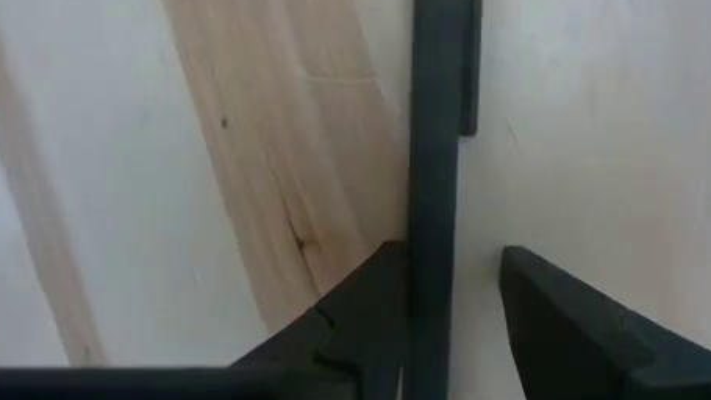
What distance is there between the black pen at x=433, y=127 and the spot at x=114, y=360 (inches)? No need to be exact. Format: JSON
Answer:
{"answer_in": 3}
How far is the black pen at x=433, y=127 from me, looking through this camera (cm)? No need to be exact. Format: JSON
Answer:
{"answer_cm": 10}
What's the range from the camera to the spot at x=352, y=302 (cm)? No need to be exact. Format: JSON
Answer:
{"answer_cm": 8}
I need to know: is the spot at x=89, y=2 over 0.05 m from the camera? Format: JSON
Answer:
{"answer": true}
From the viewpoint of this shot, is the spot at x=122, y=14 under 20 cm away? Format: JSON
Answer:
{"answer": true}
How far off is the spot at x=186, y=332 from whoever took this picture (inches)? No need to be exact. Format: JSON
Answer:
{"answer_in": 4}
